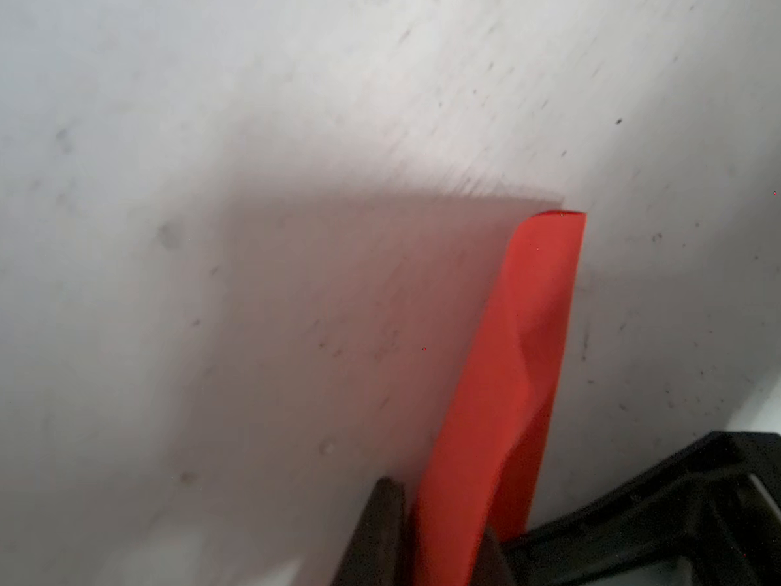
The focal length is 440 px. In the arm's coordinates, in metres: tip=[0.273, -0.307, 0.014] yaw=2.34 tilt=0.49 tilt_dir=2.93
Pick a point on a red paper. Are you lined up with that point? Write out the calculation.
Red paper: pixel (477, 487)
Going straight down, the gripper lands at: (424, 494)
Error right in the image ≈ 0.006 m
Error up in the image ≈ 0.009 m
Image right, in the arm's axes = (cos(yaw), sin(yaw)) = (cos(2.34), sin(2.34)) = (-0.696, 0.718)
Image up, in the arm's axes = (-sin(yaw), cos(yaw)) = (-0.718, -0.696)
Move = error right × image right + error up × image up = 0.006 × (-0.696, 0.718) + 0.009 × (-0.718, -0.696) = (-0.011, -0.002) m
Target = tip + move = (0.273, -0.307) + (-0.011, -0.002) = (0.262, -0.309) m
Length of the move = √((-0.011)² + (-0.002)²) = 0.011 m
Lined up (within 0.02 m)? 0.011 < 0.02, so yes
